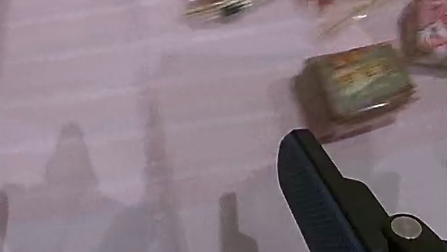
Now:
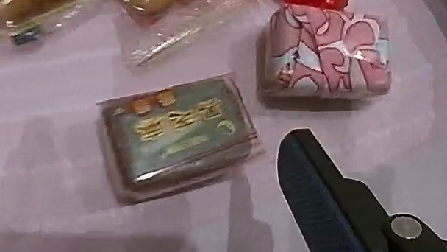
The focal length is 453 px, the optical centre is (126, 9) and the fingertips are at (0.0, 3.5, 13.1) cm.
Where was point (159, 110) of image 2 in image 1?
[350, 64]
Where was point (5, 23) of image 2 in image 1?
out of view
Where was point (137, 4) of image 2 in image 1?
out of view
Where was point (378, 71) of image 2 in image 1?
out of view
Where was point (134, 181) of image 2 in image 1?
[340, 116]
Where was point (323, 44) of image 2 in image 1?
out of view
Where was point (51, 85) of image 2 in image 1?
[254, 49]
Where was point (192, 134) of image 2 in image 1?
[375, 82]
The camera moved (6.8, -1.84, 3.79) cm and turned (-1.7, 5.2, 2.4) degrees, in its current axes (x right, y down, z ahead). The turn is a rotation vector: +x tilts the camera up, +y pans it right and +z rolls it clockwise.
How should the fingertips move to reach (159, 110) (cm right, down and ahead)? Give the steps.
In image 1: (350, 64)
Lens distortion: too large to triangulate
Depth by eye ≈ 14.1 cm
Right of the camera = (x - centre x) · depth / focal length = (159 - 126) · 14.1 / 453 = 1.0 cm
Down from the camera = (y - centre y) · depth / focal length = (110 - 9) · 14.1 / 453 = 3.1 cm
From the fingertips = (right, down, depth) - fingertips = (1.0, 3.1, 14.1) - (0.0, 3.5, 13.1) = (1.0, -0.4, 1.0) cm
Between the fingers? maybe
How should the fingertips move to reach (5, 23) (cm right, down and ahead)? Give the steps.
In image 1: out of view, so can't triangulate
Depth by eye ≈ 16.9 cm
Right of the camera = (x - centre x) · depth / focal length = (5 - 126) · 16.9 / 453 = -4.5 cm
Down from the camera = (y - centre y) · depth / focal length = (23 - 9) · 16.9 / 453 = 0.5 cm
From the fingertips = (right, down, depth) - fingertips = (-4.5, 0.5, 16.9) - (0.0, 3.5, 13.1) = (-4.5, -3.0, 3.8) cm
Between the fingers? no
